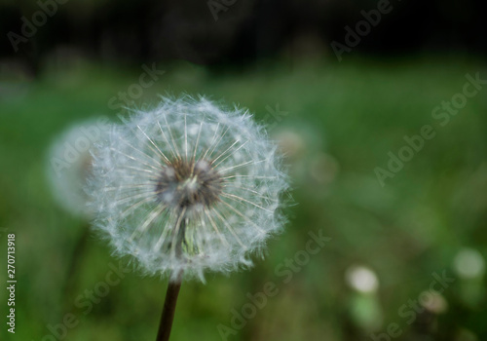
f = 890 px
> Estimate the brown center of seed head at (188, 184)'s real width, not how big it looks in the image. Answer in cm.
About 1.5 centimeters.
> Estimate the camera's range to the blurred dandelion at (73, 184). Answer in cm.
About 32.4 centimeters.
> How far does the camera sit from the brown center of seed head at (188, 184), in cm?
About 20.4 centimeters.
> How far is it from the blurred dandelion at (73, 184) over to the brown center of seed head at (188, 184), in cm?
About 13.0 centimeters.
